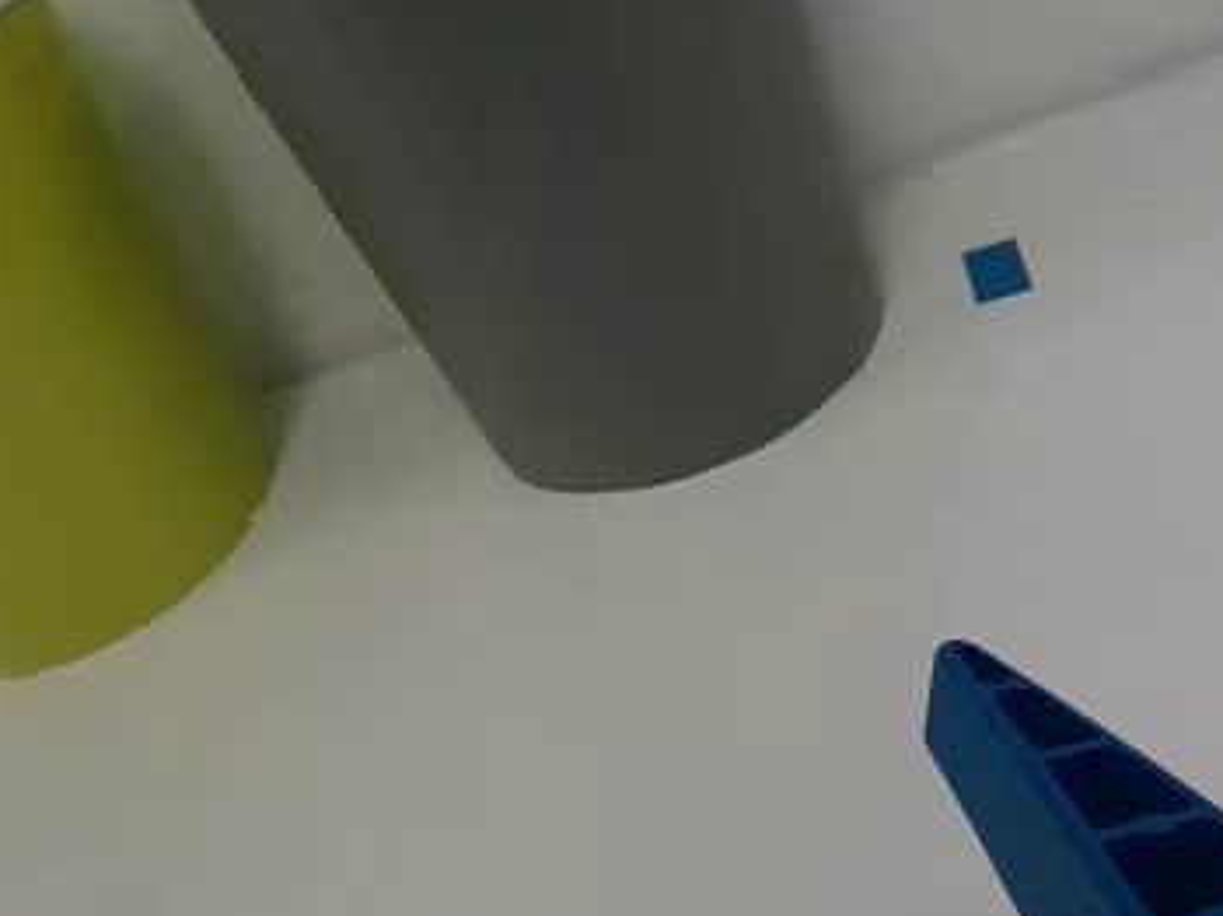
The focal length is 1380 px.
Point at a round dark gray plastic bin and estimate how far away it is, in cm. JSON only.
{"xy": [560, 54], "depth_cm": 37.9}
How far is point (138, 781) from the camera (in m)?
0.449
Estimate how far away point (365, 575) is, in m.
0.493
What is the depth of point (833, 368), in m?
0.452
